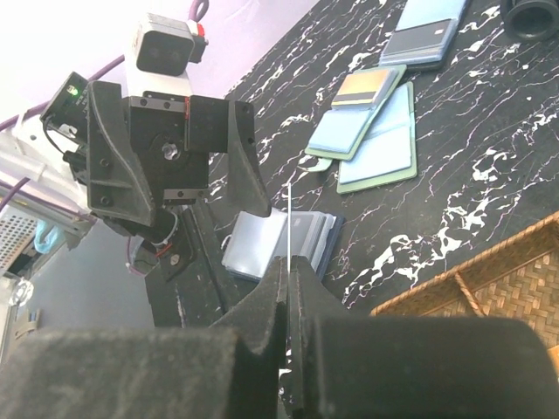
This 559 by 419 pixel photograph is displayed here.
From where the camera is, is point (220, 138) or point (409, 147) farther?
point (409, 147)

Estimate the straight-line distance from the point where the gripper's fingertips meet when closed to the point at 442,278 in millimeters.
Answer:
202

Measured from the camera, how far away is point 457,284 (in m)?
0.313

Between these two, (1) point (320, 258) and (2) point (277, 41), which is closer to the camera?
(1) point (320, 258)

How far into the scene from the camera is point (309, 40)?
0.731m

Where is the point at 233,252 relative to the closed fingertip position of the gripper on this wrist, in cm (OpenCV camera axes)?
(-5.9, 3.8, 35.5)

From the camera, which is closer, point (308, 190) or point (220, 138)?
point (220, 138)

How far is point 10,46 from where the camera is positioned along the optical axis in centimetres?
69.2

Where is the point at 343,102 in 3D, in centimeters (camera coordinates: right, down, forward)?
(9.4, -15.6, 54.9)

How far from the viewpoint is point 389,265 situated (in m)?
0.401

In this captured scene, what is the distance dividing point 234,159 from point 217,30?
561 millimetres

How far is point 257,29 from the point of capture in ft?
2.691

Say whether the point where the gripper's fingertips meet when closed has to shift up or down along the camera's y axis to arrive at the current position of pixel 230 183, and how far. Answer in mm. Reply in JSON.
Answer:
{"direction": "up", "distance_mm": 43}

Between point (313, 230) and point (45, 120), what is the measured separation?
0.294 meters

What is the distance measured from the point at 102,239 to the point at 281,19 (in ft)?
2.034

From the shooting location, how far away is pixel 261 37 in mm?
835

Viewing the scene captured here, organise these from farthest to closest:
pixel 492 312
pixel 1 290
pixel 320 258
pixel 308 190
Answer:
1. pixel 1 290
2. pixel 308 190
3. pixel 320 258
4. pixel 492 312

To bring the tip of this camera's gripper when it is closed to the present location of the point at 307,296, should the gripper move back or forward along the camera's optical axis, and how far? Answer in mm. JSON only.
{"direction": "back", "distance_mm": 52}

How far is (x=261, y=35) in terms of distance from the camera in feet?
2.729

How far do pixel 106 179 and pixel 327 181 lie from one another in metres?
0.301

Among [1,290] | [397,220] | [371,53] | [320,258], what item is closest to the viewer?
[397,220]

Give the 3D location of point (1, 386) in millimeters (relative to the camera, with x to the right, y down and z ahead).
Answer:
(-23, 14, 31)

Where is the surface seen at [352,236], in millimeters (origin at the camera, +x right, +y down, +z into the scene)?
(87, 33, 448)

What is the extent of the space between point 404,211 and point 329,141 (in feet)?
0.530

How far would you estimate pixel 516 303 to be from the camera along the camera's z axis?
31.0cm

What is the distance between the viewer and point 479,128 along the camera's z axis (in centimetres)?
41.5

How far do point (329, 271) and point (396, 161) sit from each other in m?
0.155
